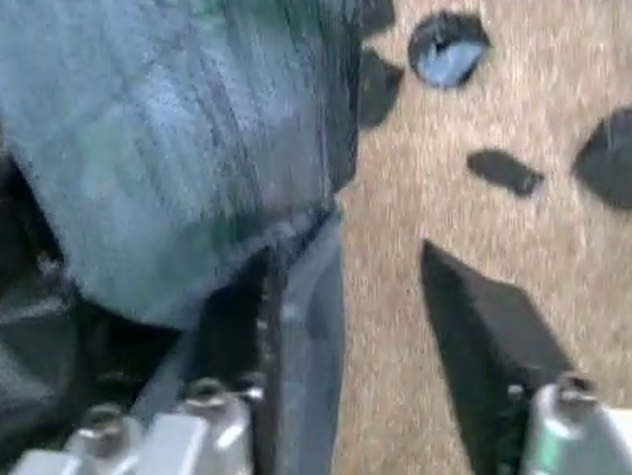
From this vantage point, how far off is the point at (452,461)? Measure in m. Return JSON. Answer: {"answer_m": 0.324}
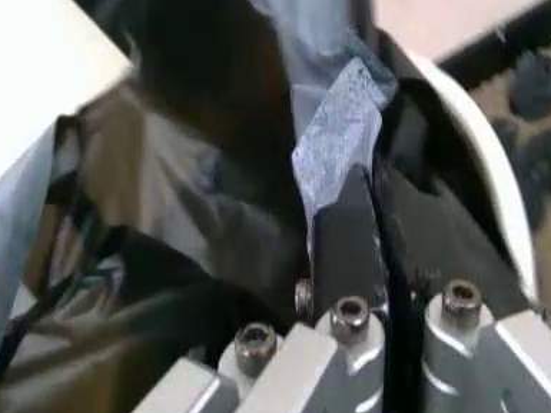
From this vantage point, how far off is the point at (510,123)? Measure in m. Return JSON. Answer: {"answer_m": 0.472}
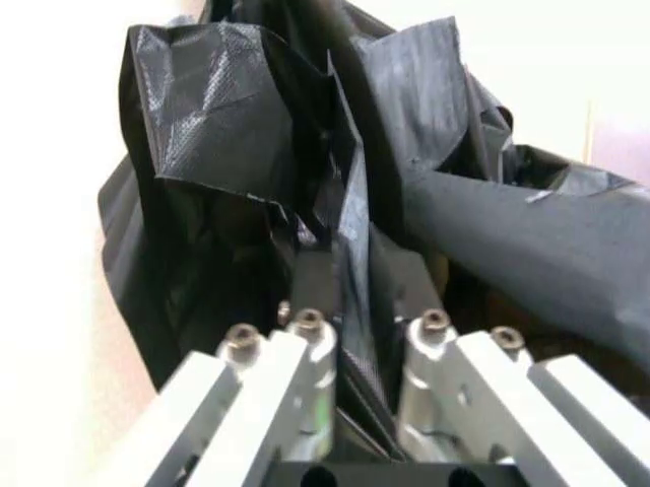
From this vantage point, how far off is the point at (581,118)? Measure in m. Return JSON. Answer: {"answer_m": 0.524}
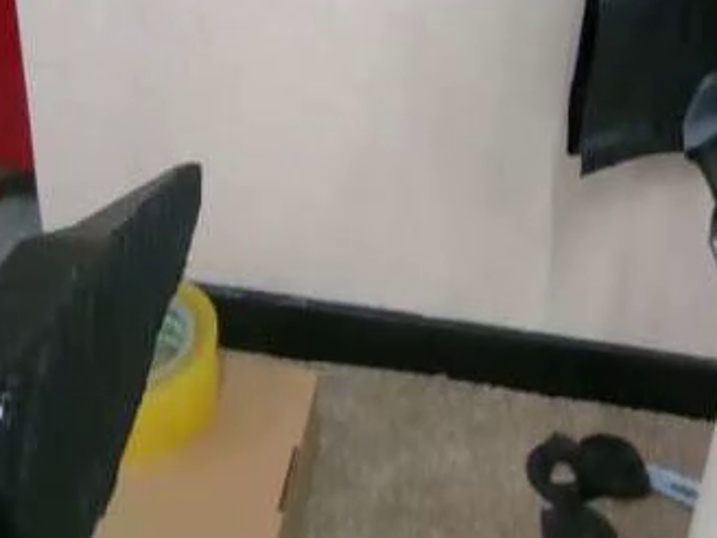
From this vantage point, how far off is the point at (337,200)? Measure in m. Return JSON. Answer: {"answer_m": 0.633}
